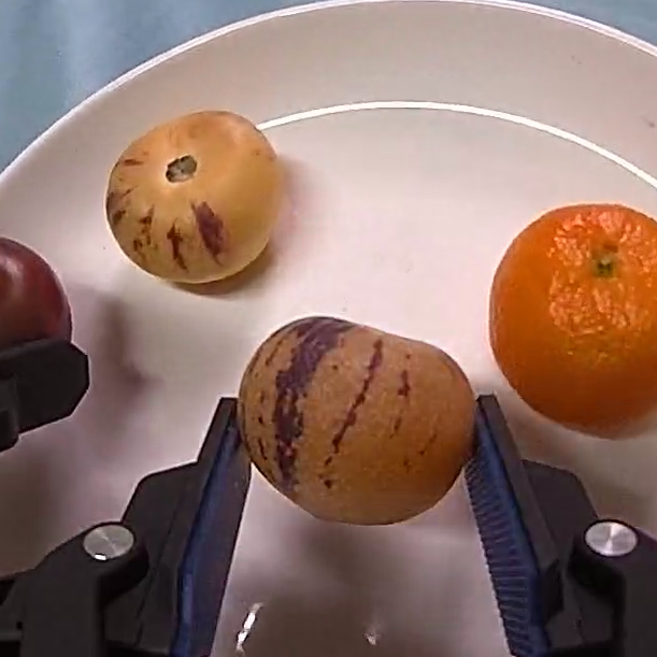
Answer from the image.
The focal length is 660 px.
What does the pale striped fruit measure across?
A. 0.045 m
B. 0.030 m
A
Which one is farther, camera-wise: the pale striped fruit or the orange?
A. the pale striped fruit
B. the orange
A
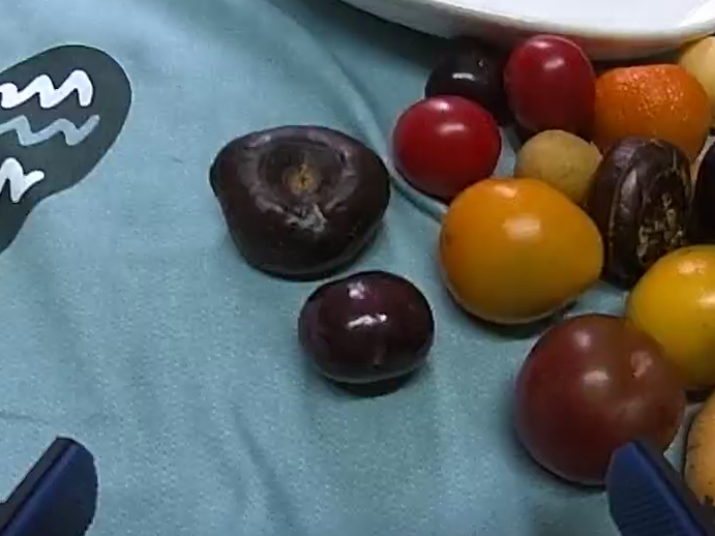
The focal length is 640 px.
What does the dark plum measure across?
A. 0.056 m
B. 0.018 m
C. 0.031 m
C
Which one is farther, camera-wise: the large dark purple fruit or the dark plum?
A. the large dark purple fruit
B. the dark plum
A
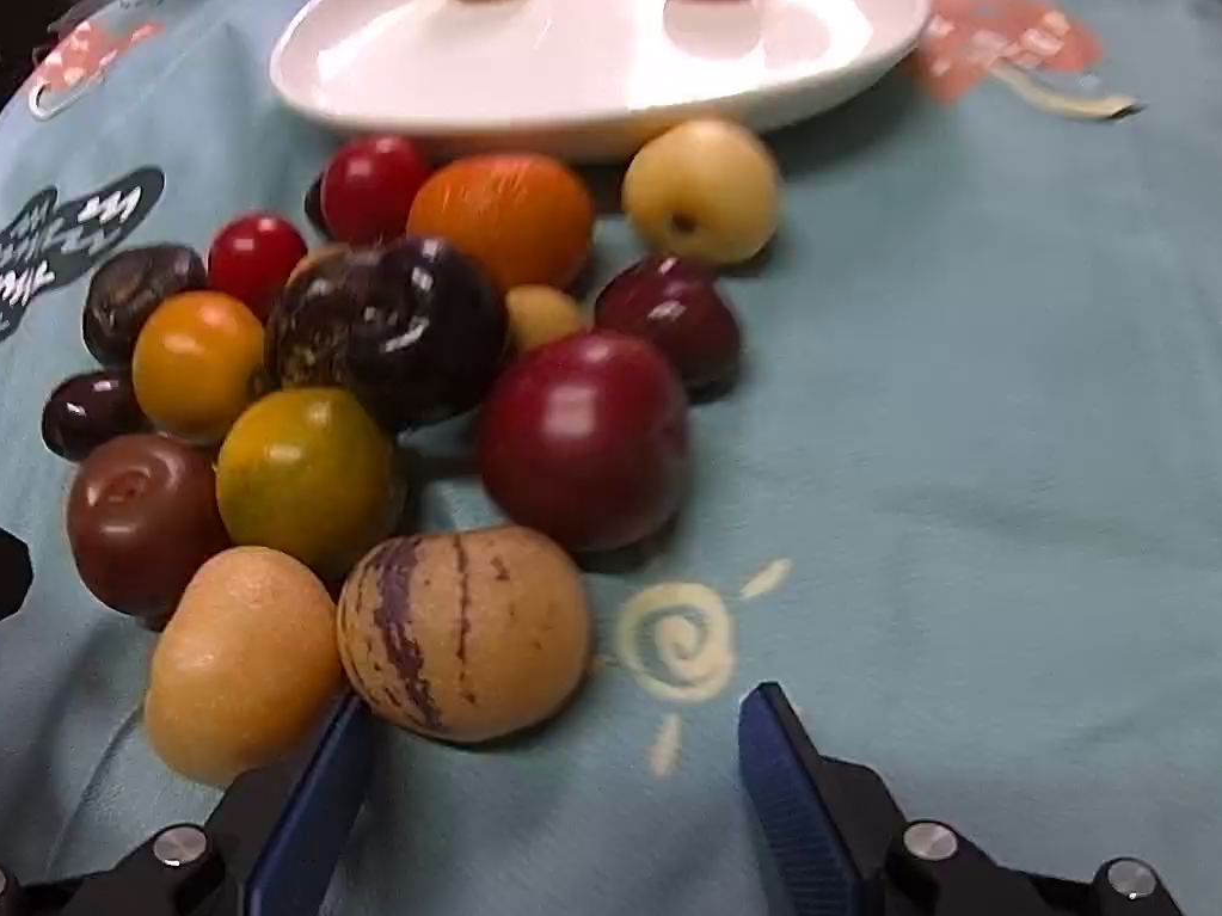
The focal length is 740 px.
What does the striped pepino melon measure across?
A. 0.022 m
B. 0.012 m
C. 0.007 m
D. 0.039 m
D
Which one is farther, camera-wise: the white oval plate or the striped pepino melon?
A. the striped pepino melon
B. the white oval plate
B
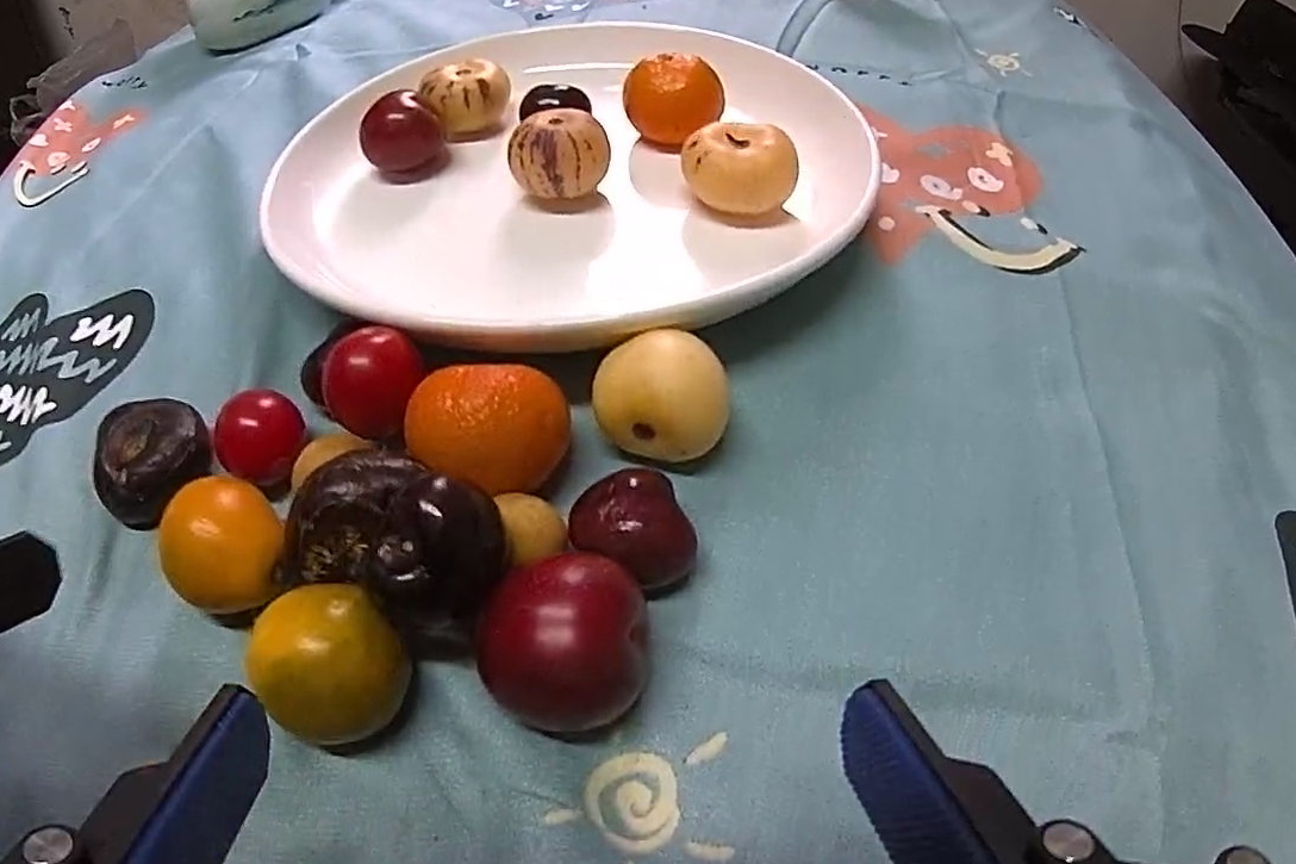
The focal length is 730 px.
What does the dark red plum measure across?
A. 0.022 m
B. 0.038 m
C. 0.068 m
D. 0.121 m
B
Which one is farther, camera-wise: the blue patterned cloth or the white oval plate?
A. the blue patterned cloth
B. the white oval plate
B
